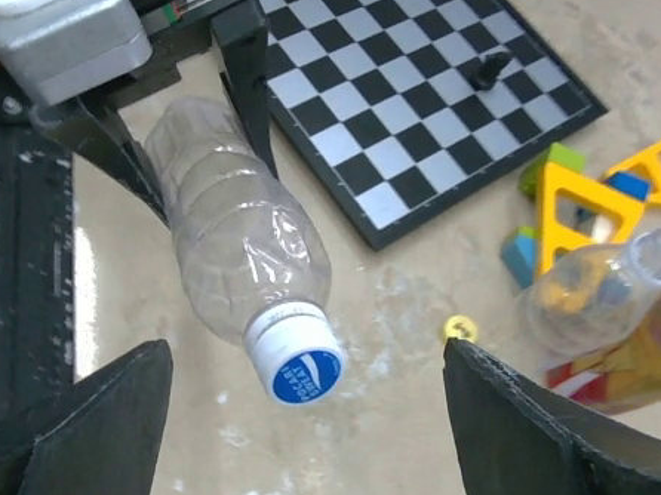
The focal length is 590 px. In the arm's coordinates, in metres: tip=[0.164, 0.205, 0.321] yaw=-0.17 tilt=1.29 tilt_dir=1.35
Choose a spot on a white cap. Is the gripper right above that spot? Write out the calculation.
White cap: pixel (298, 359)
Spot straight below the gripper: (281, 395)
Error right in the image ~ 0.004 m
Error up in the image ~ 0.010 m
Image right, in the arm's axes = (cos(yaw), sin(yaw)) = (cos(-0.17), sin(-0.17)) = (0.986, -0.169)
Image up, in the arm's axes = (-sin(yaw), cos(yaw)) = (0.169, 0.986)
Move = error right * image right + error up * image up = 0.004 * (0.986, -0.169) + 0.010 * (0.169, 0.986) = (0.006, 0.009) m
New position = tip + move = (0.164, 0.205) + (0.006, 0.009) = (0.170, 0.214) m
Distance to move = sqrt(0.006**2 + 0.009**2) = 0.011 m
Lined up (within 0.02 m)? 0.011 < 0.02, so yes
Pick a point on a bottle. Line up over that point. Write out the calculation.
Bottle: pixel (249, 248)
Spot straight below the gripper: (281, 395)
Error right in the image ~ -0.012 m
Error up in the image ~ 0.055 m
Image right, in the arm's axes = (cos(yaw), sin(yaw)) = (cos(-0.17), sin(-0.17)) = (0.986, -0.169)
Image up, in the arm's axes = (-sin(yaw), cos(yaw)) = (0.169, 0.986)
Move = error right * image right + error up * image up = -0.012 * (0.986, -0.169) + 0.055 * (0.169, 0.986) = (-0.003, 0.056) m
New position = tip + move = (0.164, 0.205) + (-0.003, 0.056) = (0.161, 0.261) m
Distance to move = sqrt((-0.003)**2 + 0.056**2) = 0.056 m
Lined up before the move (within 0.02 m)? 0.056 >= 0.02, so no
